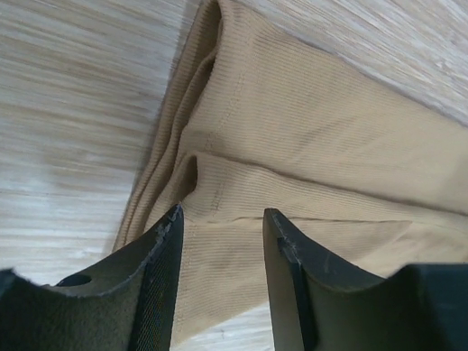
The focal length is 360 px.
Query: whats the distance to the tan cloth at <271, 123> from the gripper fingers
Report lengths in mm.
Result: 57 mm away.
